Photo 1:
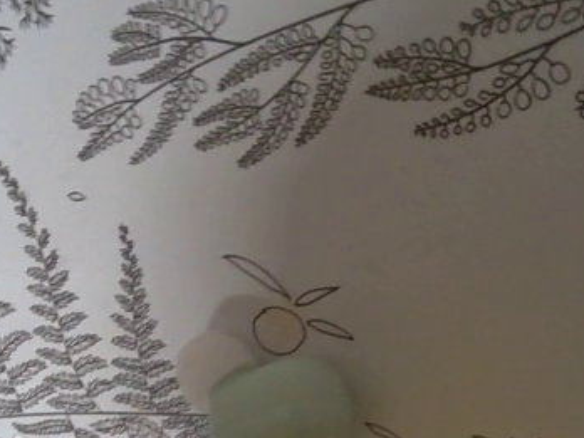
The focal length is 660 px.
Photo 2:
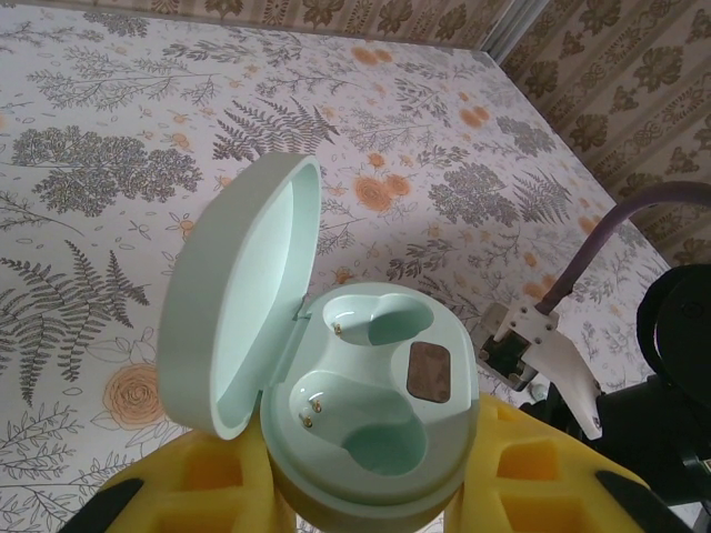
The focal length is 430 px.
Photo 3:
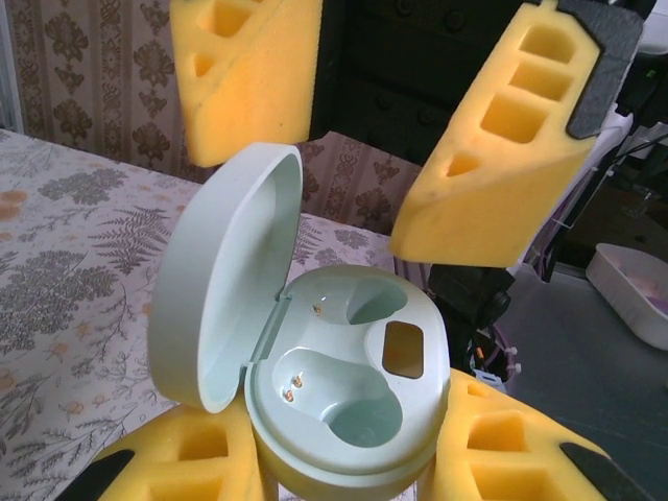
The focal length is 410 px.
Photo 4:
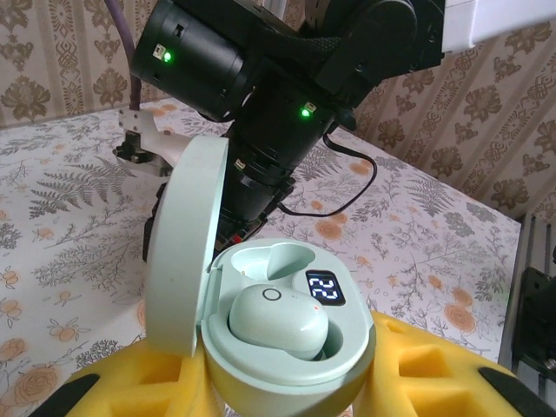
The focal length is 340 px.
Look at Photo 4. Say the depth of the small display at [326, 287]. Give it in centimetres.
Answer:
Around 8.7 centimeters
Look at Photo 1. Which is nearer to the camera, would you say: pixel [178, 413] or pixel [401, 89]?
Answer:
Pixel [401, 89]
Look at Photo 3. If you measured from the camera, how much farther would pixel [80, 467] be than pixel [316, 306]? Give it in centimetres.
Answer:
Around 21.2 centimeters
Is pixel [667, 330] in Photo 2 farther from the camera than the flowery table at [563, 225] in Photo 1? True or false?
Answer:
True
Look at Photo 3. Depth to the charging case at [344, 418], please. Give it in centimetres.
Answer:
Around 7.7 centimeters
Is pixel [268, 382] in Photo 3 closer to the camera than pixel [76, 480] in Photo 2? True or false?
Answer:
True
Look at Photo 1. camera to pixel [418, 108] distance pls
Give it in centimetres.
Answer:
Around 8.4 centimeters
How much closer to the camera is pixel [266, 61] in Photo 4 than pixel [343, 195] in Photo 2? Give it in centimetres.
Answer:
24.8 centimeters
